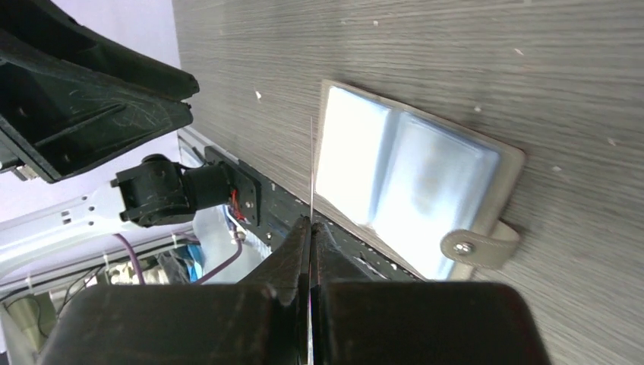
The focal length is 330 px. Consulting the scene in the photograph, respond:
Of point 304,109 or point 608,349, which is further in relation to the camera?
point 304,109

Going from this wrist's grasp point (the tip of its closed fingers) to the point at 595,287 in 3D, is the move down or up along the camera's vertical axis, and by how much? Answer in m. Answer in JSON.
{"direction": "down", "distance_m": 0.029}

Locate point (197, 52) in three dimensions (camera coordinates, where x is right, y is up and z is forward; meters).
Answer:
(-0.194, 0.214, 0.524)

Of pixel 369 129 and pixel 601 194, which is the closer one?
pixel 601 194

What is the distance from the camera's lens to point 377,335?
1.21 inches

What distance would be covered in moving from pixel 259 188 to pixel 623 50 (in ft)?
1.222

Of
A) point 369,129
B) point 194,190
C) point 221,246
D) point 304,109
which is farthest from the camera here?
point 221,246

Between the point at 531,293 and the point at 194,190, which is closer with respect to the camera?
the point at 531,293

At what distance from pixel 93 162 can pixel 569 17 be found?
0.248 m

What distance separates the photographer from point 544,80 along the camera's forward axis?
0.151 meters

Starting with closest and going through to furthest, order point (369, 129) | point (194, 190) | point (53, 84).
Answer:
1. point (53, 84)
2. point (369, 129)
3. point (194, 190)

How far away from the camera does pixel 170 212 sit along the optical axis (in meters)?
0.426

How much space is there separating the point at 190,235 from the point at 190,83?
2.171 feet

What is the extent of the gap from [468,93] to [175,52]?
60.1cm

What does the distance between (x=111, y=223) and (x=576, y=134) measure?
456 mm

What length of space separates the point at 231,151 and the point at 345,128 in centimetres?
29.6

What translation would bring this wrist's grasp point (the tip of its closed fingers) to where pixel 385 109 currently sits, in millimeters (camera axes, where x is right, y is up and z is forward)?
(48, 69, 68)

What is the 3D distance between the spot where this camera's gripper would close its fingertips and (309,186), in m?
0.193

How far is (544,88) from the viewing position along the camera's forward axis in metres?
0.151

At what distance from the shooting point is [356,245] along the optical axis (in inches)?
11.72

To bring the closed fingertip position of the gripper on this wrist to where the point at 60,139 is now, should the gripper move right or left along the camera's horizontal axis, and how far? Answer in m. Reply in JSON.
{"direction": "left", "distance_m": 0.139}

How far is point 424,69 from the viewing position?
201 mm

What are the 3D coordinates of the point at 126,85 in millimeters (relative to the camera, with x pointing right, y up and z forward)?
(-104, 55, 177)

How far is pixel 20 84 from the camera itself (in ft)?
0.528

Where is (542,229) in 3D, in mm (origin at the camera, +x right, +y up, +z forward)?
(114, -22, 166)

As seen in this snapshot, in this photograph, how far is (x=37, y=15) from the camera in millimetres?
187

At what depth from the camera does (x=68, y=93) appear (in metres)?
0.169
